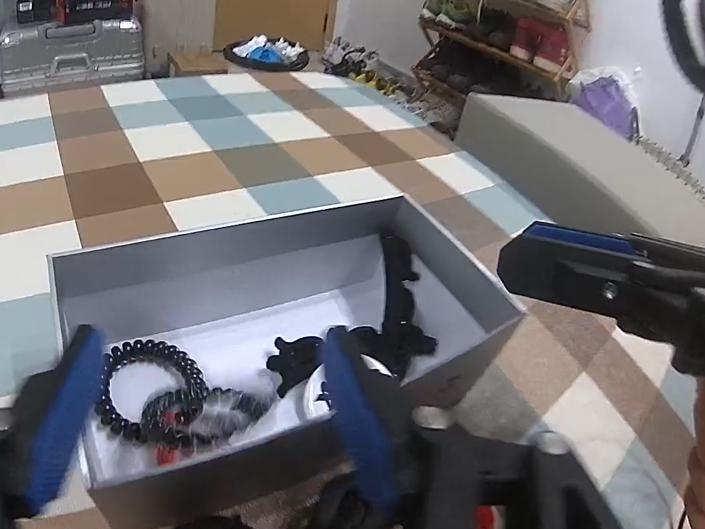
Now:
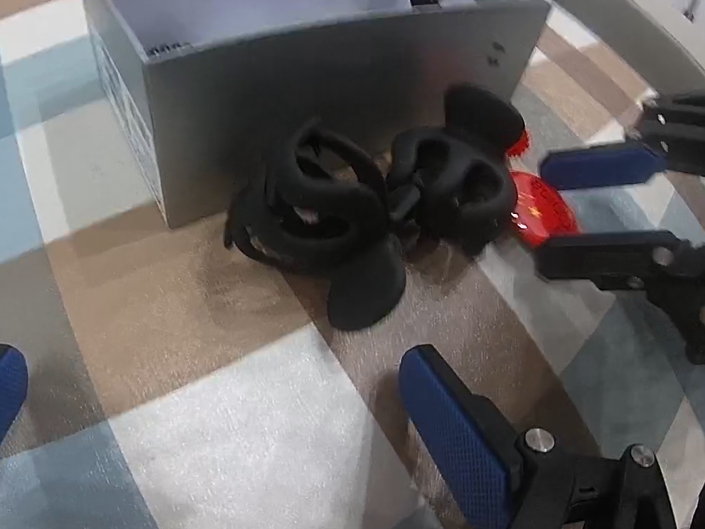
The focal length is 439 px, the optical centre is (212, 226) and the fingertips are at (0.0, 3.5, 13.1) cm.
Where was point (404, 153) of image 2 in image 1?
[327, 506]
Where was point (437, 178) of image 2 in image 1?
out of view
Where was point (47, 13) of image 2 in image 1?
[32, 243]
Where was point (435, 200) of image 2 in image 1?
out of view
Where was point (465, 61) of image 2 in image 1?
[417, 397]
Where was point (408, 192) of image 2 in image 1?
out of view
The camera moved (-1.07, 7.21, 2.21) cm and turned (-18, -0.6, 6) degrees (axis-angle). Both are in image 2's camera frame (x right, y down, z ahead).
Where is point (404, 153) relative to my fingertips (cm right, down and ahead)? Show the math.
Match in image 1: (327, 506)
Lens distortion: too large to triangulate
Depth by eye ≈ 12.7 cm
Right of the camera ≈ 6.1 cm
Down from the camera ≈ -2.3 cm
From the fingertips = (right, down, depth) − fingertips = (6.1, -2.3, 12.7) − (0.0, 3.5, 13.1) = (6.1, -5.8, -0.4) cm
Between the fingers? no
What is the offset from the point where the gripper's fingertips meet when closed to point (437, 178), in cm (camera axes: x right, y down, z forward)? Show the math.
Match in image 1: out of view, so can't triangulate
Depth by eye ≈ 11.9 cm
Right of the camera ≈ 6.8 cm
Down from the camera ≈ -1.5 cm
From the fingertips = (right, down, depth) − fingertips = (6.8, -1.5, 11.9) − (0.0, 3.5, 13.1) = (6.8, -5.0, -1.2) cm
Between the fingers? no
